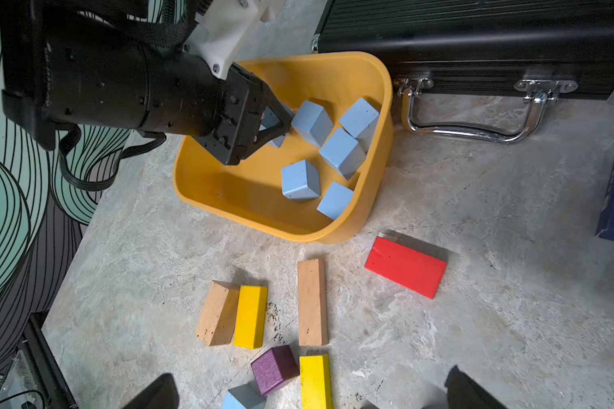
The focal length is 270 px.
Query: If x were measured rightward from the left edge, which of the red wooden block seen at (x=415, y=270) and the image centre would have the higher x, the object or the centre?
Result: the object
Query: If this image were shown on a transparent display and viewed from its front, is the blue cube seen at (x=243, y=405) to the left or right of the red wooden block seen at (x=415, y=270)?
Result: left
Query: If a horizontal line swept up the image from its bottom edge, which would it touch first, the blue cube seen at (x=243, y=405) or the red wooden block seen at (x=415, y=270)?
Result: the blue cube
